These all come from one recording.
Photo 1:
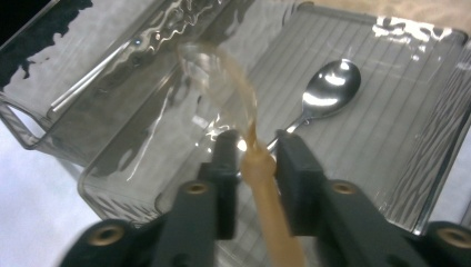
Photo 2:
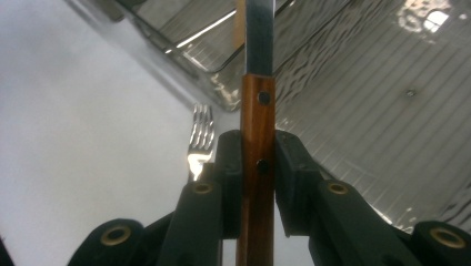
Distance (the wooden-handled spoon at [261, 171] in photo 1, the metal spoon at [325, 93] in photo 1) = 0.117 m
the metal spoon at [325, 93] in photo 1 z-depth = 0.181 m
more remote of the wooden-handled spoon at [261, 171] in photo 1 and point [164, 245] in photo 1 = The wooden-handled spoon at [261, 171] in photo 1
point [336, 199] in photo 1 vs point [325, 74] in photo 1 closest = Point [336, 199] in photo 1
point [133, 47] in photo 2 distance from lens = 0.292 m
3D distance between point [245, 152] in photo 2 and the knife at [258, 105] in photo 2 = 0.017 m
